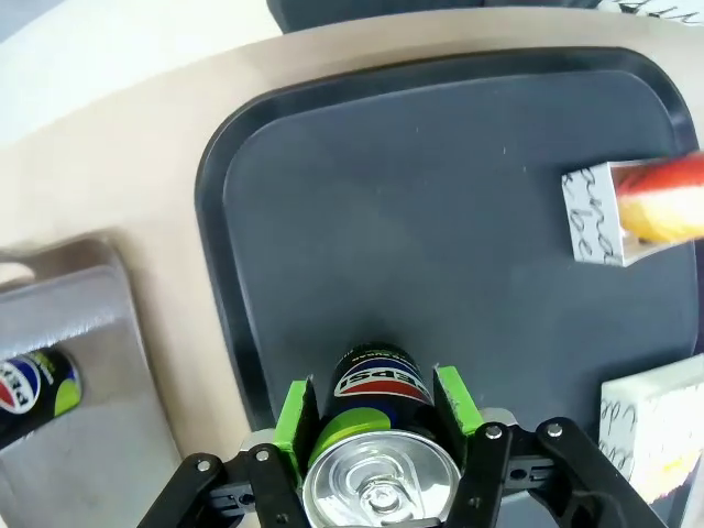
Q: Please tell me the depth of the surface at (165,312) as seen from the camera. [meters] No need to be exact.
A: Approx. 0.23 meters.
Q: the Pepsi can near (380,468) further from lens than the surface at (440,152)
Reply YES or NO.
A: NO.
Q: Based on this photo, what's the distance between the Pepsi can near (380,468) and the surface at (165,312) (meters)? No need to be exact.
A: Approx. 0.18 meters.
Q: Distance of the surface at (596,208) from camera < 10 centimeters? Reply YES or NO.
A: NO.
